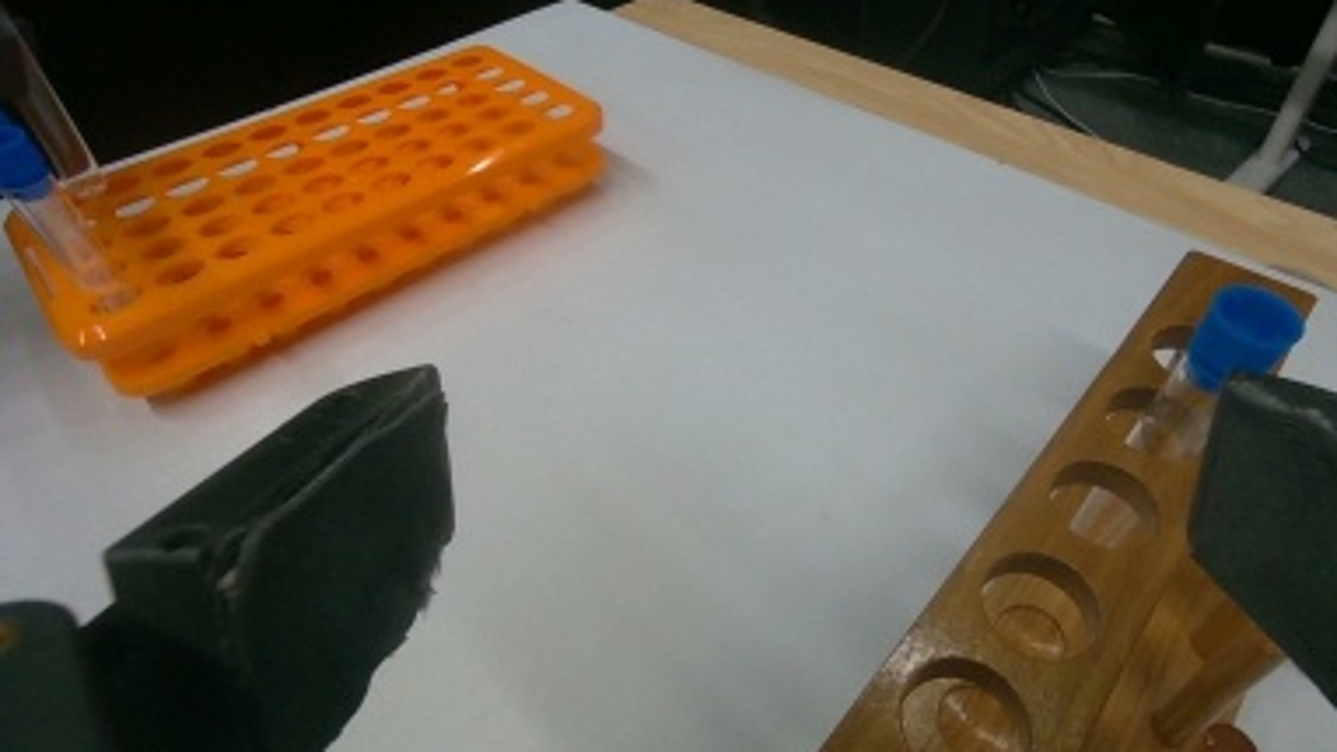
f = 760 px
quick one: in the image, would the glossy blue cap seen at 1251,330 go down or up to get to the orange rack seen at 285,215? Up.
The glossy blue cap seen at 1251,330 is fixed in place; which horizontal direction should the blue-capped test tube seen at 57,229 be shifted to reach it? Right.
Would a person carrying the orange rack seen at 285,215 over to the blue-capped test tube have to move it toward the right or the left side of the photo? Left.
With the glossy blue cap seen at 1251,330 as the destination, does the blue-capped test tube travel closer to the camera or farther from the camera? Closer.
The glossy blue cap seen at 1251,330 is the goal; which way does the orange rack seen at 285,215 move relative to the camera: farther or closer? Closer.
